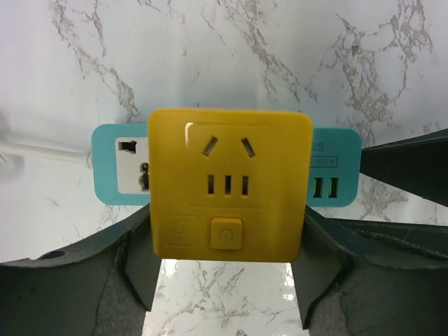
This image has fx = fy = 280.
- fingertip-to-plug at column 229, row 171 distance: 5 centimetres
